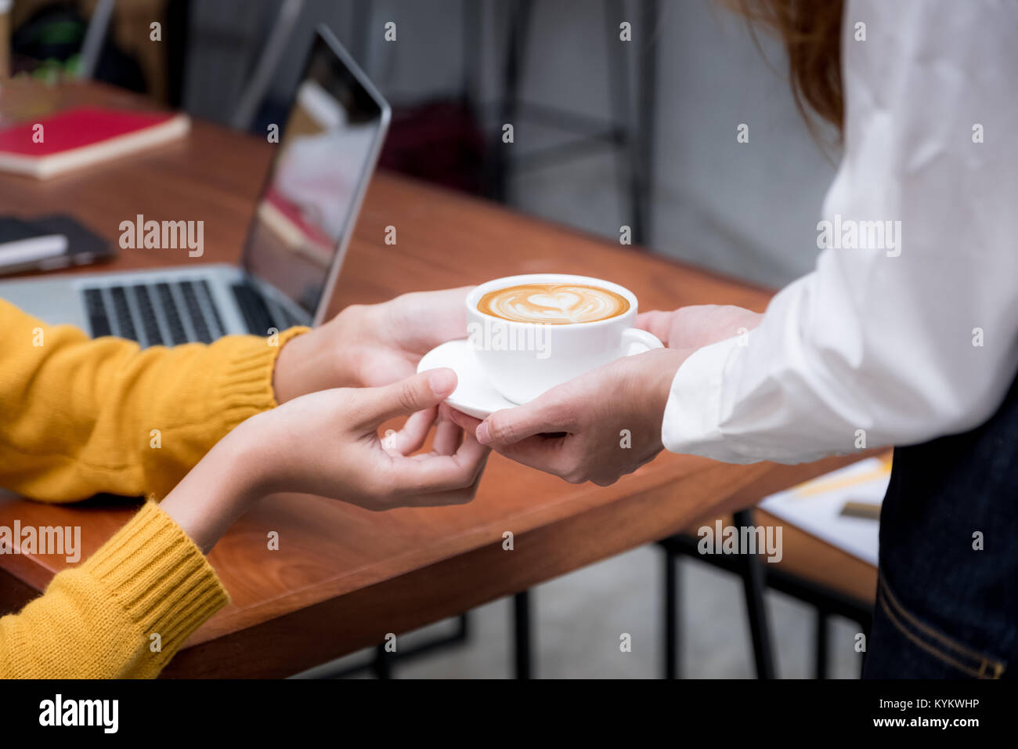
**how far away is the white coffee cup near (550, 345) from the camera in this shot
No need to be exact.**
106 cm

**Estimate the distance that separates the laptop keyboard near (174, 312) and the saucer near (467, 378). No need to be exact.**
43 cm

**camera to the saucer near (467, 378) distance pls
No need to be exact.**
110 cm

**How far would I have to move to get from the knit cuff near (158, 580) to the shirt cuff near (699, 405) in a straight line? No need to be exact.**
33 cm

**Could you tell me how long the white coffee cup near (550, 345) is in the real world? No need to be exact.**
11 cm

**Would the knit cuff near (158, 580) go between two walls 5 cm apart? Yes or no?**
No

